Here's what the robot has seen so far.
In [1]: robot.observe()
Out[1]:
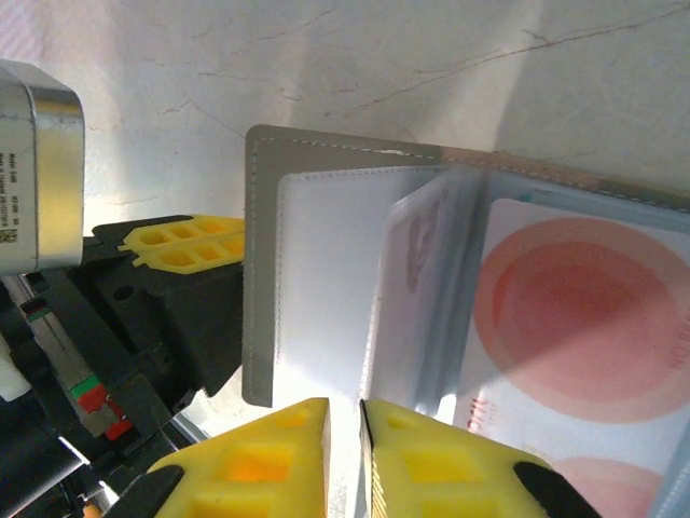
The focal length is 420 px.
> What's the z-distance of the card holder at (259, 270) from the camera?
13.9 cm
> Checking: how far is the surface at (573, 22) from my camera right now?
9.9 cm
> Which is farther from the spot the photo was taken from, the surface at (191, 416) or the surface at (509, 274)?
the surface at (191, 416)
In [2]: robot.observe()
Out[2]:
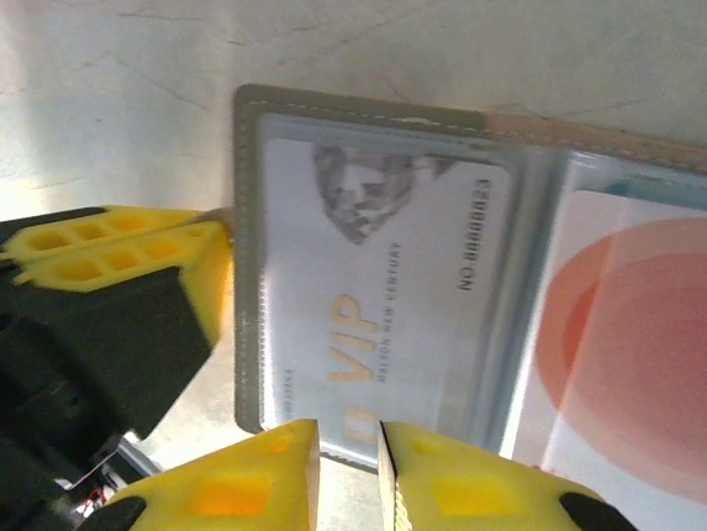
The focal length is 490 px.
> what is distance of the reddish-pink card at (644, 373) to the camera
9.2 cm
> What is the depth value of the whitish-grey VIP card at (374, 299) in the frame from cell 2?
11.8 cm
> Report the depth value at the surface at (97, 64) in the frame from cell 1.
26.6 cm
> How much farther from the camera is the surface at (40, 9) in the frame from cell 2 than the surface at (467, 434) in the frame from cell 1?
13.3 cm
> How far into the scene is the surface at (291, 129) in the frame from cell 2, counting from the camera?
11.1 cm
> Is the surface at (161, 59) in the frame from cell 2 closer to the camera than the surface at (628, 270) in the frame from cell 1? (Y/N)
N
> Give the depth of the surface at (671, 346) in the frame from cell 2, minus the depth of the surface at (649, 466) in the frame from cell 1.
-2.1 cm
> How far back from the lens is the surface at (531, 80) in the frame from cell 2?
9.7 cm
